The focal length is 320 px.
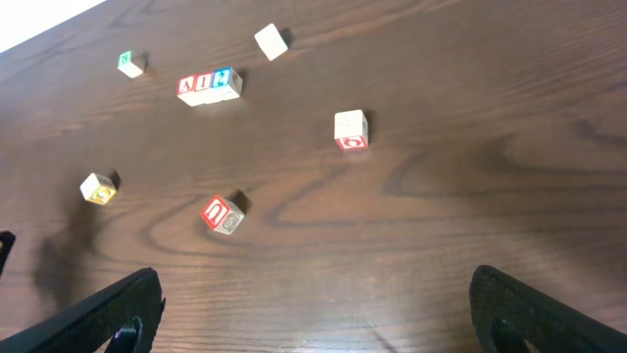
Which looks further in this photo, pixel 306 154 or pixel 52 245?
pixel 52 245

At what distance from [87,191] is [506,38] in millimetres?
566

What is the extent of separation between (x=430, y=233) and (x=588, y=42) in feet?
0.773

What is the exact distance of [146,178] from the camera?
459 mm

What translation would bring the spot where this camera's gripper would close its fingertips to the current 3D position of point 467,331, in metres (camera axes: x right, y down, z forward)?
(0.128, 0.093, 0.162)

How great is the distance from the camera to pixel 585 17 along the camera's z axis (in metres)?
0.307

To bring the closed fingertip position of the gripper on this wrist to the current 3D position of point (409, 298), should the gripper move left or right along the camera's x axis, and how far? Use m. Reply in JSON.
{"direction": "right", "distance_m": 0.088}

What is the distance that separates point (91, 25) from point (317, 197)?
0.691 meters

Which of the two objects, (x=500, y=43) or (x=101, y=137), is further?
(x=101, y=137)

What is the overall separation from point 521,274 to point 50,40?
3.310 feet

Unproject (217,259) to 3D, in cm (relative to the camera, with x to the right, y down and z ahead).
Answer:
(-10.8, 9.8, 36.9)

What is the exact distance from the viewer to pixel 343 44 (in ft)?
1.339

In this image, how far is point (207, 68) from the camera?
0.492 m

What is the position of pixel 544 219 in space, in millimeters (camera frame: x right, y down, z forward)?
(196, 37, 264)

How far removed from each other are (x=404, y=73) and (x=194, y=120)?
0.296 meters

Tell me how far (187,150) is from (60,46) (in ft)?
1.774

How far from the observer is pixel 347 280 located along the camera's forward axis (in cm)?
30.6

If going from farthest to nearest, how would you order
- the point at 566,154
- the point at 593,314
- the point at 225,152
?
the point at 225,152 → the point at 566,154 → the point at 593,314

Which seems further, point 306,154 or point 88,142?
point 88,142

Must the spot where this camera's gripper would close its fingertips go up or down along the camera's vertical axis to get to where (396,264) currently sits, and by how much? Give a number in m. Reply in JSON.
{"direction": "down", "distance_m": 0.048}

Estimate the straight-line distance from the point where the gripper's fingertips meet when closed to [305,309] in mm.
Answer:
238

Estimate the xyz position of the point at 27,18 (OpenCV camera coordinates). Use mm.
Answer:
(-705, -391, 787)

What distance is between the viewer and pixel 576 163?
26.9 centimetres

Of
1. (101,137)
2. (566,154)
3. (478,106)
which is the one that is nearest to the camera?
(566,154)

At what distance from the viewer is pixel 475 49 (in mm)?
338

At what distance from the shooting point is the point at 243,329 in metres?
0.329

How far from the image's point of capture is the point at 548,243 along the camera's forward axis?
0.257 meters
